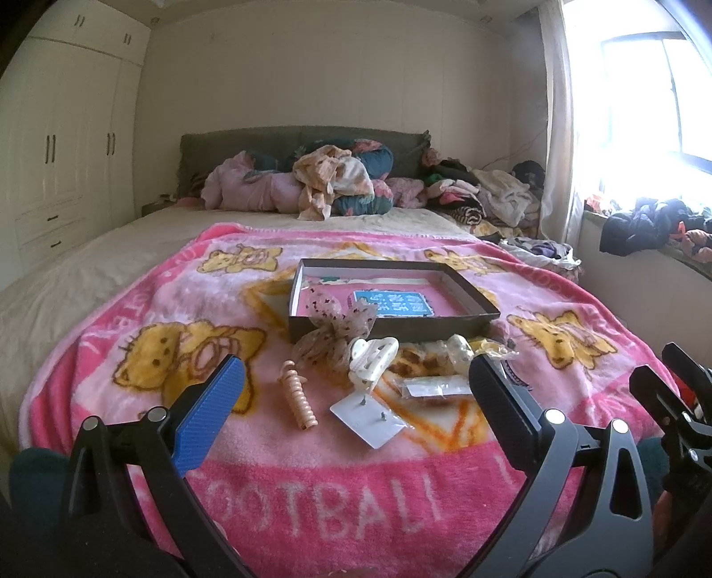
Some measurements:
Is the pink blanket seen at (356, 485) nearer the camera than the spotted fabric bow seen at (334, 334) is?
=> yes
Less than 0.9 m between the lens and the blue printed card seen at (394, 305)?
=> yes
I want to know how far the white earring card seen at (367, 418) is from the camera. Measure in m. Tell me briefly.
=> Estimated at 0.224 m.
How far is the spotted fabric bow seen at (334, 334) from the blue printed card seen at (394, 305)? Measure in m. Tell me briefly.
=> Looks like 0.161 m.
